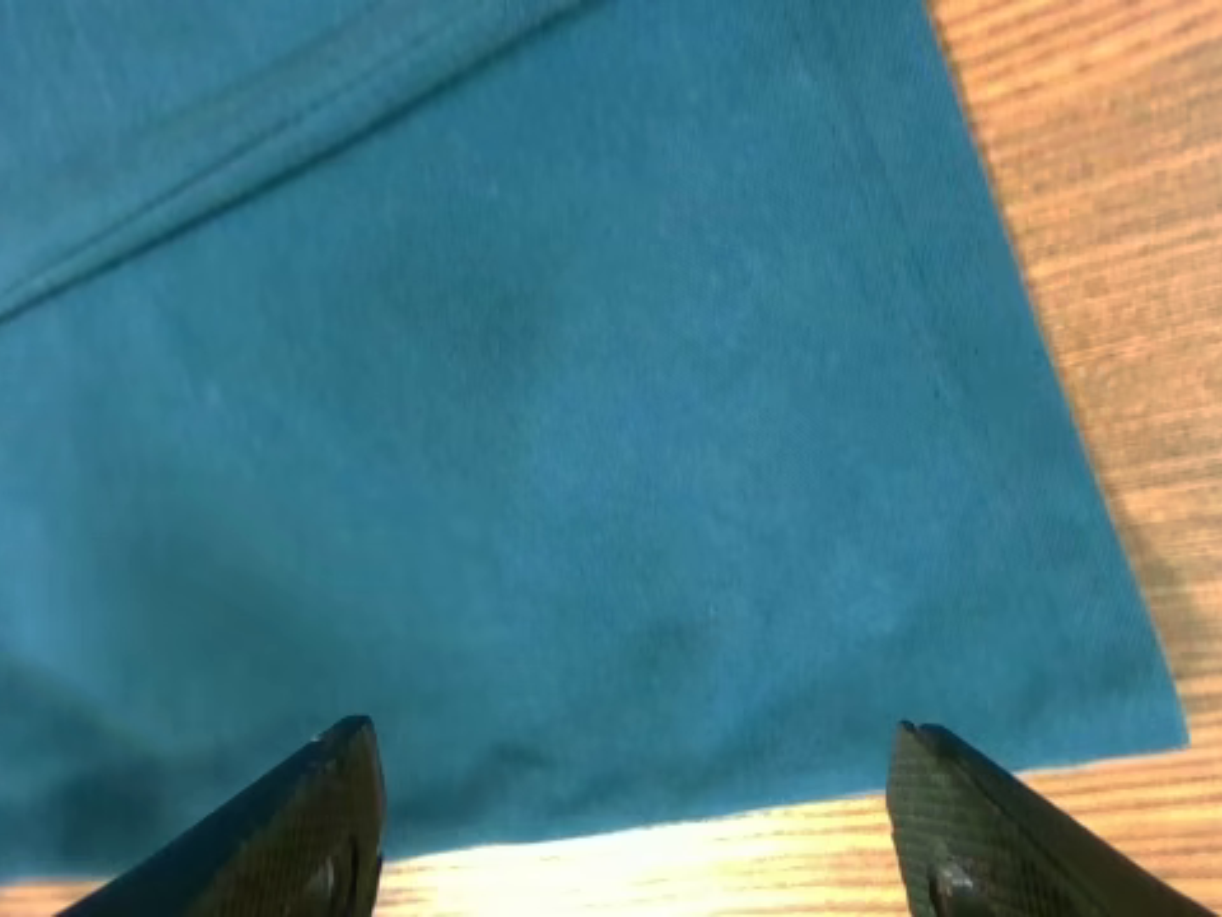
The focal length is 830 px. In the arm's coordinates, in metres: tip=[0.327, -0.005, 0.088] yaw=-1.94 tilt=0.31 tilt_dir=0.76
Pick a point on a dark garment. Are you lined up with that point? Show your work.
Dark garment: at (449, 370)
Where the gripper would land: (780, 485)
Error right in the picture ≈ -0.083 m
Error up in the picture ≈ 0.021 m
Picture right, in the arm's axes = (cos(yaw), sin(yaw)) = (cos(-1.94), sin(-1.94)) = (-0.361, -0.933)
Picture up, in the arm's axes = (-sin(yaw), cos(yaw)) = (0.933, -0.361)
Move = error right × picture right + error up × picture up = -0.083 × (-0.361, -0.933) + 0.021 × (0.933, -0.361) = (0.050, 0.070) m
Goal = tip + move = (0.327, -0.005) + (0.050, 0.070) = (0.377, 0.065) m
Distance to move = √(0.050² + 0.070²) = 0.086 m
Lined up (within 0.02 m)? 0.086 ≥ 0.02, so no
